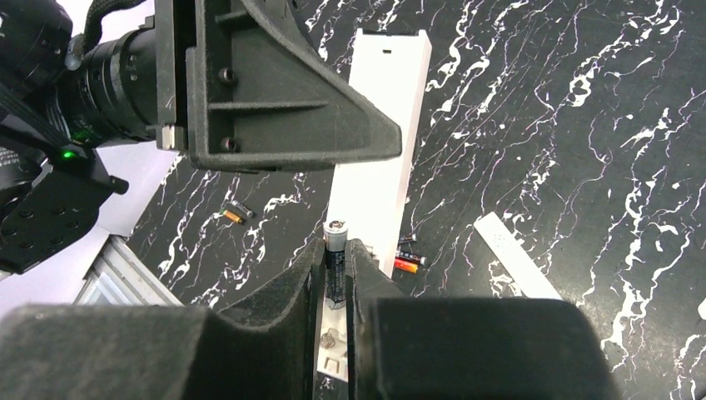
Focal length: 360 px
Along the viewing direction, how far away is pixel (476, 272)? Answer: 42.4 centimeters.
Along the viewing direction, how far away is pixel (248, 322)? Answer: 6.8 centimeters.
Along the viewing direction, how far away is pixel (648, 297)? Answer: 35.8 centimeters.
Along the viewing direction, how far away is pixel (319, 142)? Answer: 14.9 centimeters.
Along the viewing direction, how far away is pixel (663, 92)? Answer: 40.5 centimeters.
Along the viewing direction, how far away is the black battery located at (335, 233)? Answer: 13.6 centimeters.
